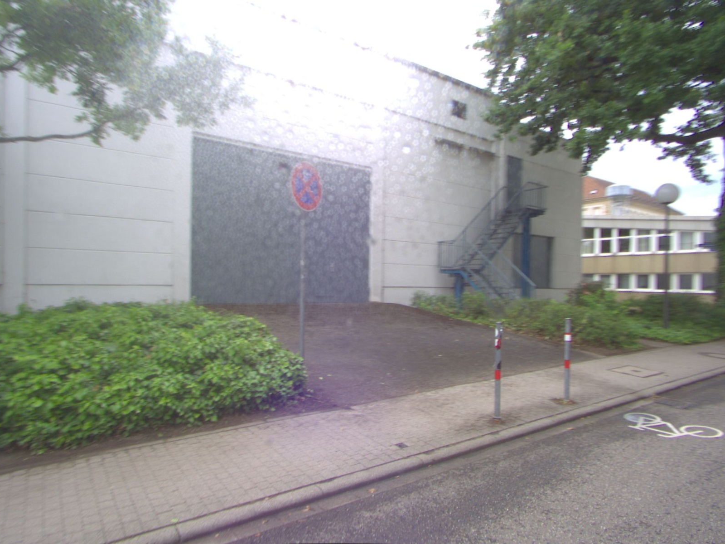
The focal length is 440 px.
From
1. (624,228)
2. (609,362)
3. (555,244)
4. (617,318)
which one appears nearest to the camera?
(609,362)

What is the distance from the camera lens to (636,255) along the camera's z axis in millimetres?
32258

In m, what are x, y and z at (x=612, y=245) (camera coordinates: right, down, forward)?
(18.10, -1.80, 33.52)

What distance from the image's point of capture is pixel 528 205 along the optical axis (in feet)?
64.2

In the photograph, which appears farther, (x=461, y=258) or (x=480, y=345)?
(x=461, y=258)

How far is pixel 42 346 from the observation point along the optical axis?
4174 mm

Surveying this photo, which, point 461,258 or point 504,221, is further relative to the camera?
point 504,221

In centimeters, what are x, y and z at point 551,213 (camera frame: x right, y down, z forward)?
(848, -251, 2065)

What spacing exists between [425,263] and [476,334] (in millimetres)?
6223

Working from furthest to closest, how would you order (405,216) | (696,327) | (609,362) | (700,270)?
(700,270) > (405,216) > (696,327) > (609,362)

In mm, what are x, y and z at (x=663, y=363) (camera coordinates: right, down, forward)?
(5640, 1651, 8716)

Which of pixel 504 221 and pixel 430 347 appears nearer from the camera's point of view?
pixel 430 347

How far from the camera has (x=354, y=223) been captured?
14.3m

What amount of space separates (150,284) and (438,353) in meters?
7.05

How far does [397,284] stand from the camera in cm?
1531

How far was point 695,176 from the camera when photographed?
17650mm

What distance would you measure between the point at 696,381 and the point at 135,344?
8.29 meters

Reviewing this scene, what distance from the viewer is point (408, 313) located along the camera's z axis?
12229 mm

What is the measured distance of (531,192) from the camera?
64.7 ft

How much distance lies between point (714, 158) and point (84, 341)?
853 inches

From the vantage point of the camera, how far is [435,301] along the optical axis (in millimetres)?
13891

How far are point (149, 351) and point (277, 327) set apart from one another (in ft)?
13.0

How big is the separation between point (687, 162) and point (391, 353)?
53.7ft
